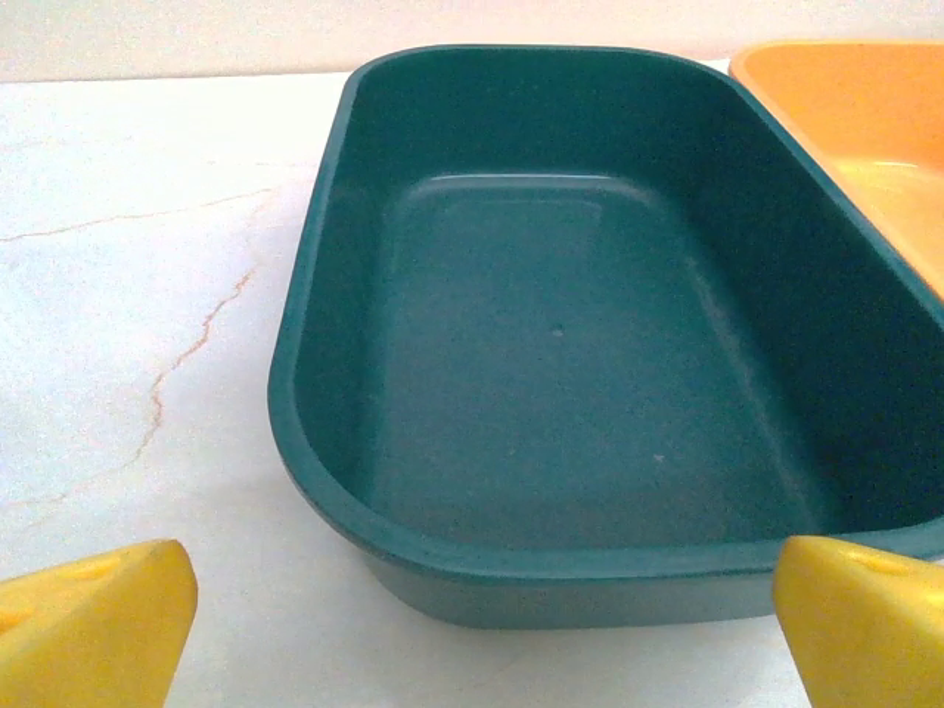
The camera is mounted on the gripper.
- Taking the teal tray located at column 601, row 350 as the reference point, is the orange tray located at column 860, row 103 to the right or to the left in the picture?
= right
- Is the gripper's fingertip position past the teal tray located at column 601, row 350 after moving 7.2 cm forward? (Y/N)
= N
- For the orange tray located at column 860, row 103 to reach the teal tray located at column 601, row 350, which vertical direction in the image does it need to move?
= down
